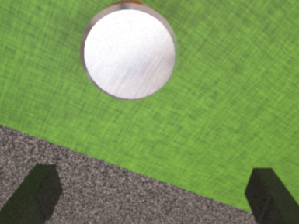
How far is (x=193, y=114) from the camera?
12.25 inches

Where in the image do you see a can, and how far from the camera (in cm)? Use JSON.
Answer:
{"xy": [129, 51], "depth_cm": 14.7}

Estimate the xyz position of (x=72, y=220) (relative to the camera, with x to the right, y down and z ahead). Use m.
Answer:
(-0.592, 0.830, 1.628)

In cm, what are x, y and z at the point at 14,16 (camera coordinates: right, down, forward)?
(-14.9, -10.6, 22.6)

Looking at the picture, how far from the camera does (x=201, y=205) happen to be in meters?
1.68

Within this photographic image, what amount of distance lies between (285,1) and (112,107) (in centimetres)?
25.8

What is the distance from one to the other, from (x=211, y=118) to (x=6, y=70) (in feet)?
0.94

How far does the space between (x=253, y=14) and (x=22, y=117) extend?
334mm

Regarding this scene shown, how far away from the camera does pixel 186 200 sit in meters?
1.62

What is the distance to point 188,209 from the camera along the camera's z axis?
1.69m

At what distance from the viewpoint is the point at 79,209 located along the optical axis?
157.1 centimetres

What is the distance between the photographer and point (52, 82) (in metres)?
0.27

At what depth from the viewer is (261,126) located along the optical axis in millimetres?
334

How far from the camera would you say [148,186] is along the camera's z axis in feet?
4.94
